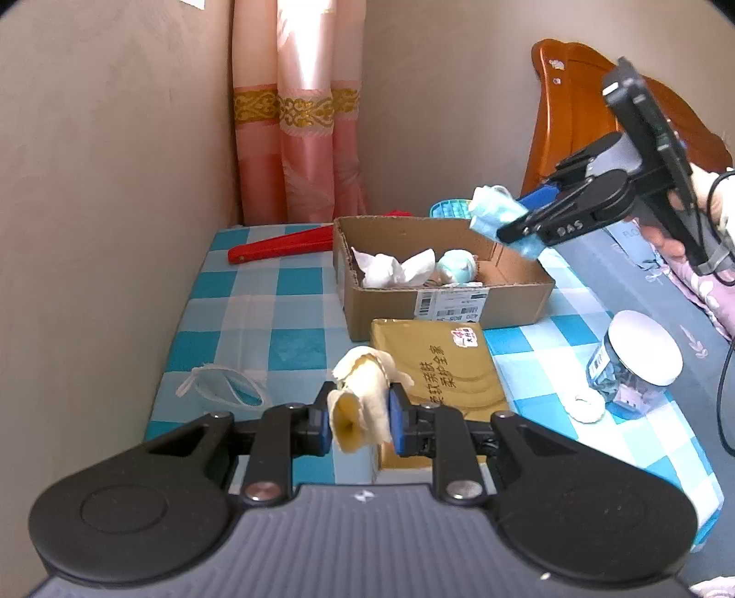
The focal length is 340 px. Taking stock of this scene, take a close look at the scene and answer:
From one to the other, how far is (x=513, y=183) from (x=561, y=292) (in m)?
0.957

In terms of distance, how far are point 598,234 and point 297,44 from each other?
0.968 meters

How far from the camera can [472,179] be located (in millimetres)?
1174

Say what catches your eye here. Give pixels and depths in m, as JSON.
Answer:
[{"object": "pink curtain", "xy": [299, 138], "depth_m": 0.486}, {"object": "white crumpled cloth", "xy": [395, 268], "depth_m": 0.326}, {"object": "gold packet", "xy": [440, 363], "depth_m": 0.238}, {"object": "pale blue-white ball", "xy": [457, 266], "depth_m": 0.372}, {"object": "rolled cream-yellow cloth", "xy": [362, 395], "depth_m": 0.134}, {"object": "box", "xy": [486, 306], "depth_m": 0.328}]

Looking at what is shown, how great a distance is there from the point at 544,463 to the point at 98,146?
0.289 m

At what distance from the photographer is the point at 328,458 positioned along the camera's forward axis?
23.8 cm

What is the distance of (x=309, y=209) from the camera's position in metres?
0.570

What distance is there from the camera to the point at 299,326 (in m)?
0.346

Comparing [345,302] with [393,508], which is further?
[345,302]

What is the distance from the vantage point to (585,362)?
32.2cm

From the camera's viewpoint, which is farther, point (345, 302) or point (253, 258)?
point (253, 258)

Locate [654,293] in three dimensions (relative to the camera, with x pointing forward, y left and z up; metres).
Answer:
(0.640, -0.748, 0.040)

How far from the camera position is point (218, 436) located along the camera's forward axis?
0.079 m

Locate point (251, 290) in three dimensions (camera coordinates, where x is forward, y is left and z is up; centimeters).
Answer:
(38.9, 13.2, 2.2)

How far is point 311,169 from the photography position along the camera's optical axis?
1.709ft

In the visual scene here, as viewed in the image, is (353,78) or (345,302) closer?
(345,302)

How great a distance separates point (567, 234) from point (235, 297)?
338 mm

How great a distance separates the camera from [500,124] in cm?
103.5
